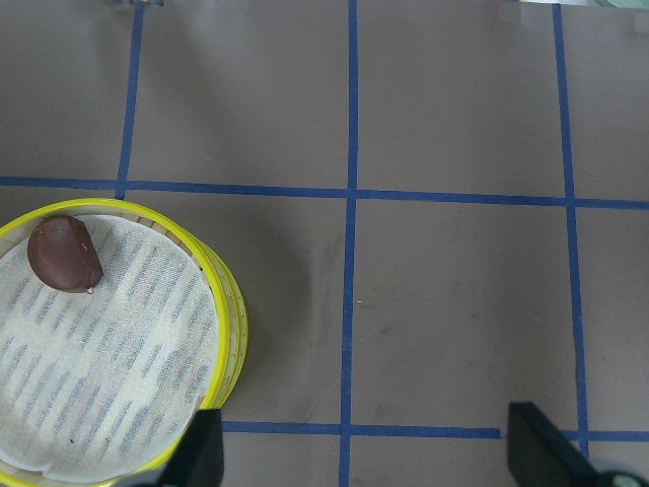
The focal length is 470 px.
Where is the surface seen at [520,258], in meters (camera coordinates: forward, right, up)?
(0.490, 0.199, -0.019)

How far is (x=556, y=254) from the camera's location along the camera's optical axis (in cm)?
49.2

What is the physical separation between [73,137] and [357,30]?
33.0 centimetres

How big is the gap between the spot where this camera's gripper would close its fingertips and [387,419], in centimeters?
32.5

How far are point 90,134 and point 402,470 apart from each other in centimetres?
46.8

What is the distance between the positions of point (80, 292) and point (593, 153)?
0.53 meters

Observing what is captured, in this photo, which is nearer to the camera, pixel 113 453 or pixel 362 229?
pixel 113 453

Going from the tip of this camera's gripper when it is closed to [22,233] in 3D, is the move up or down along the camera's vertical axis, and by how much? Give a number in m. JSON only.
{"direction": "up", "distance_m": 0.065}

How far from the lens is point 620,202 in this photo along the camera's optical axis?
0.50 m

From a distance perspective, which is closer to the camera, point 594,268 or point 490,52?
point 594,268

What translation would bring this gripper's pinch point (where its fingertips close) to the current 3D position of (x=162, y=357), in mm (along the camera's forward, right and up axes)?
(230, -151, -38)

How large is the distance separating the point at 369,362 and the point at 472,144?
257 millimetres

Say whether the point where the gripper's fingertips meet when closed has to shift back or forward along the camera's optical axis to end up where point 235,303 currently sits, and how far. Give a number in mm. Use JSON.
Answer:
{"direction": "forward", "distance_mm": 249}

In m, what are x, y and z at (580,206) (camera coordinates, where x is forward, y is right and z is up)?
(0.501, 0.268, 0.036)

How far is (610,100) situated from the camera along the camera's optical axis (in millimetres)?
523

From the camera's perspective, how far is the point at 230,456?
450 millimetres

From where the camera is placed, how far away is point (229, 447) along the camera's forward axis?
451mm

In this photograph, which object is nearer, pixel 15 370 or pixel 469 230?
pixel 15 370

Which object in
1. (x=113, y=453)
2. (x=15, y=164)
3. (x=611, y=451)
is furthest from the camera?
(x=15, y=164)

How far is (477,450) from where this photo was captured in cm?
45.7

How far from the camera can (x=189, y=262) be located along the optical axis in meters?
0.40

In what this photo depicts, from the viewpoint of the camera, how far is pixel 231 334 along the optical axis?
379mm

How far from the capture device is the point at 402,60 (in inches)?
20.59

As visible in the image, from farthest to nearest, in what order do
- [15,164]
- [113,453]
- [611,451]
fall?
[15,164]
[611,451]
[113,453]

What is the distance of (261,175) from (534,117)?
30.7 cm

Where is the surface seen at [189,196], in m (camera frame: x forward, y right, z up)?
(0.490, -0.148, 0.046)

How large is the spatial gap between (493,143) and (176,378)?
0.40 m
